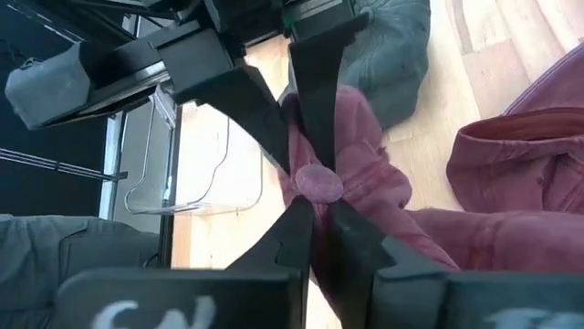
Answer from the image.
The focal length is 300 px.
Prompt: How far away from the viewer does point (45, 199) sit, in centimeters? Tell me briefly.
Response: The estimated depth of point (45, 199) from the camera is 190.9 centimeters.

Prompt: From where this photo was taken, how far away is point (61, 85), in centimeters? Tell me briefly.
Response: The camera is separated from point (61, 85) by 11.7 centimeters.

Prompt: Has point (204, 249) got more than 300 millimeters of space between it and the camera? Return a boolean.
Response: True

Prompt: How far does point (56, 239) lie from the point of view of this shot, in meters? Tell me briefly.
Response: Along the camera's viewing axis, point (56, 239) is 0.687 meters out.

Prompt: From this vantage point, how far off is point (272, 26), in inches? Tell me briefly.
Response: The distance from the camera to point (272, 26) is 5.1 inches.

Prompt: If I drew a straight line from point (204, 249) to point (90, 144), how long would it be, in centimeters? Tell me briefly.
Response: The estimated distance from point (90, 144) to point (204, 249) is 237.1 centimeters.

